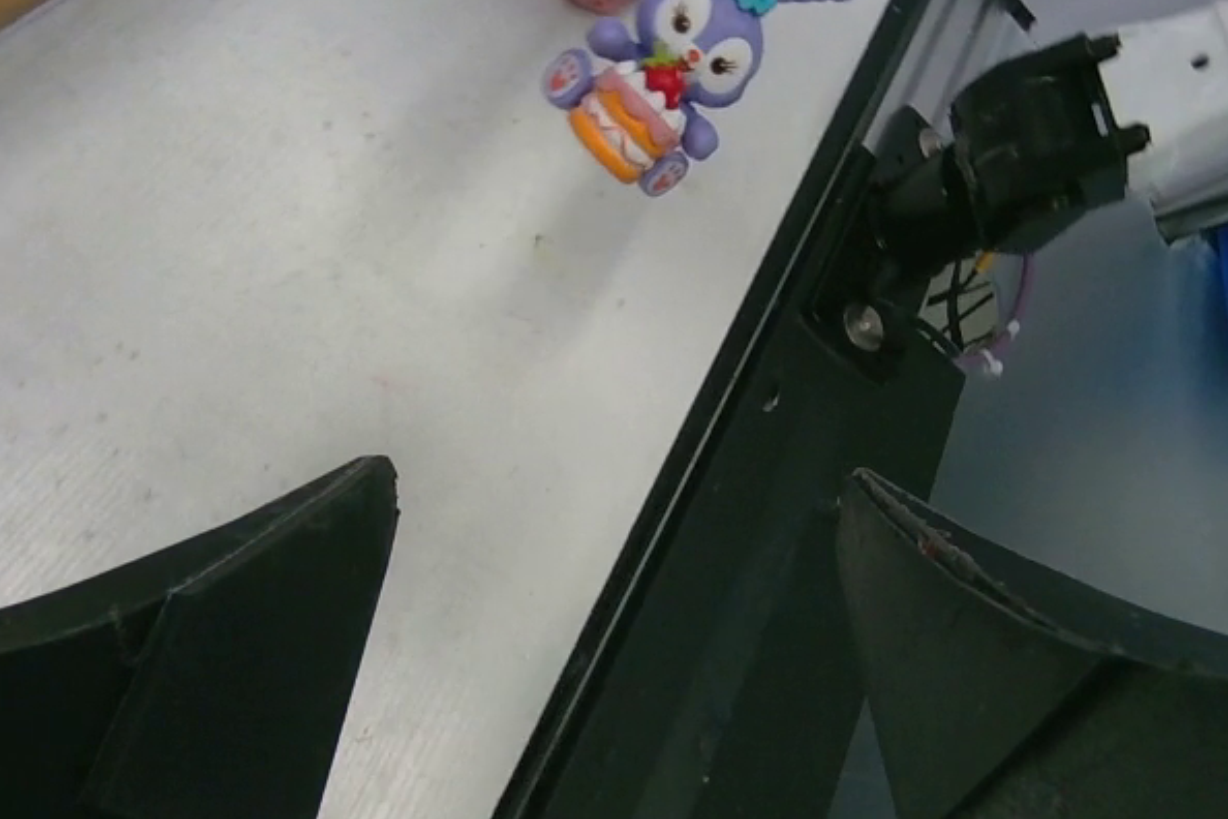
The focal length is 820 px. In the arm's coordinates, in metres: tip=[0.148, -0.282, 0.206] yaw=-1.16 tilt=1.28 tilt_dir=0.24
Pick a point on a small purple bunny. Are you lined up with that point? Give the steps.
Small purple bunny: at (697, 38)
Where the gripper would land if lowered straight down: (383, 584)
Offset right in the picture ~ 0.022 m
Offset up in the picture ~ 0.117 m
Picture right, in the arm's axes = (cos(yaw), sin(yaw)) = (cos(-1.16), sin(-1.16)) = (0.399, -0.917)
Picture up, in the arm's axes = (-sin(yaw), cos(yaw)) = (0.917, 0.399)
Move = offset right * picture right + offset up * picture up = 0.022 * (0.399, -0.917) + 0.117 * (0.917, 0.399) = (0.116, 0.027) m
New position = tip + move = (0.148, -0.282) + (0.116, 0.027) = (0.264, -0.255) m
Length of the move = sqrt(0.116**2 + 0.027**2) = 0.119 m
Lined up (within 0.02 m)? 0.119 >= 0.02, so no
